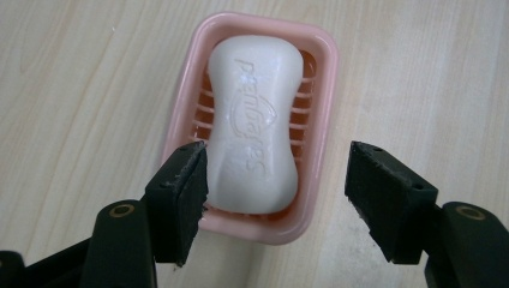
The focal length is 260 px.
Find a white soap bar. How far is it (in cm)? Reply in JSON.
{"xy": [255, 63], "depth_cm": 12.7}
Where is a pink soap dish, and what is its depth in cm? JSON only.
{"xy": [273, 229], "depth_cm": 13.2}
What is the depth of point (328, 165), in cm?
16.6
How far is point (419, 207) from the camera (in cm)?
6.9
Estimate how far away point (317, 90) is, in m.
0.144
